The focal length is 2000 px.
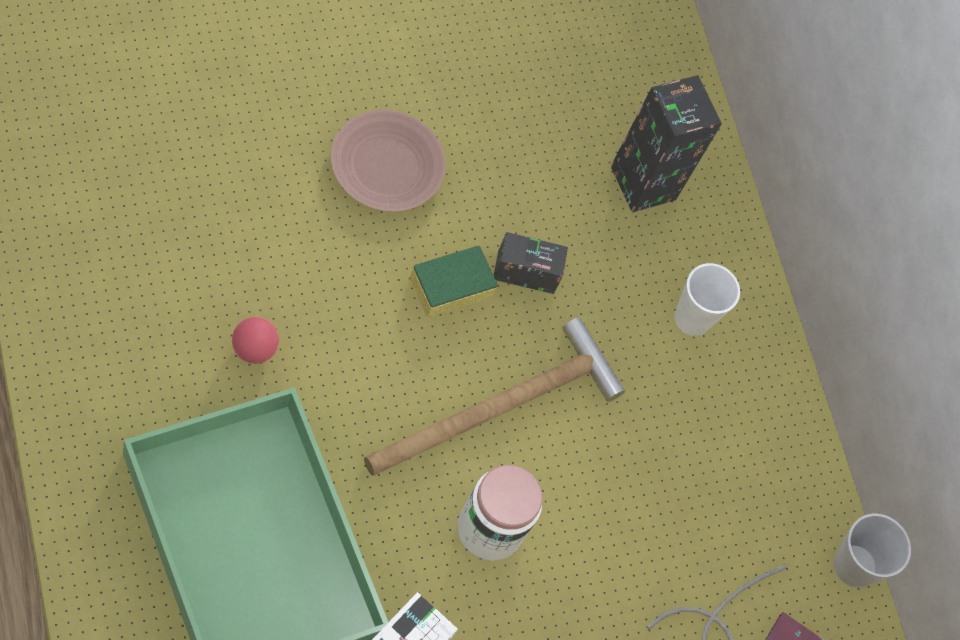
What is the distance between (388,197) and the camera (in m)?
2.554

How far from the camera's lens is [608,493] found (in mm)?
2450

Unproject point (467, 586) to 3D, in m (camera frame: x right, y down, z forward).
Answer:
(-0.015, 0.315, 2.366)

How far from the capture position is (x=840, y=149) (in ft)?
9.014

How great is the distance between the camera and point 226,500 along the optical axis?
2.349 m

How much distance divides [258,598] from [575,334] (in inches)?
20.51

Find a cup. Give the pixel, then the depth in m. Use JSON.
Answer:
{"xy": [706, 298], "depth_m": 2.565}

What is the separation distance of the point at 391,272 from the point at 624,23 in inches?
20.38

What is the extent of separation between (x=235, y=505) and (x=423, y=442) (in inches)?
9.33

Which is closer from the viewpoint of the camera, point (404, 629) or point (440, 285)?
point (404, 629)

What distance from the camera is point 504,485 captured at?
2.295 m

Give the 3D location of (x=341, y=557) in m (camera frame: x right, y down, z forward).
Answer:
(-0.163, 0.279, 2.348)

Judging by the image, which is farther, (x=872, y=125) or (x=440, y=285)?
(x=872, y=125)

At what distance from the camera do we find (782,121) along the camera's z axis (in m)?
2.911

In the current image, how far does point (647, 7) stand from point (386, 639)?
3.430ft

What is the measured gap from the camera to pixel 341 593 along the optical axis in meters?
2.329

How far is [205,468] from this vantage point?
2.361 metres
